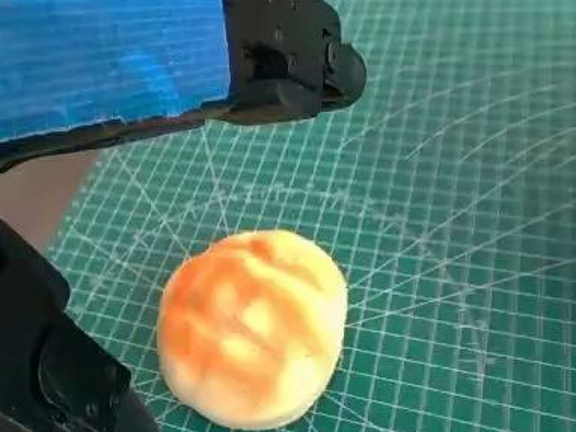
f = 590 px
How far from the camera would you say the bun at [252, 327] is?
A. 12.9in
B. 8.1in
B. 8.1in
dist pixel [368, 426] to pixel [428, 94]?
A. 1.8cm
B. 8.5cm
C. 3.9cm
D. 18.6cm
D. 18.6cm
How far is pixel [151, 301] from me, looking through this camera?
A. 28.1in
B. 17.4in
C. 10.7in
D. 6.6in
C. 10.7in
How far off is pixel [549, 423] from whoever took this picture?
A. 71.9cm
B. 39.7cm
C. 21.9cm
C. 21.9cm
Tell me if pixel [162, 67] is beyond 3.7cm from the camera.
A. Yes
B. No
A. Yes
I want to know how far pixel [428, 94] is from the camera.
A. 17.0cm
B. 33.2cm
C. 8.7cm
B. 33.2cm
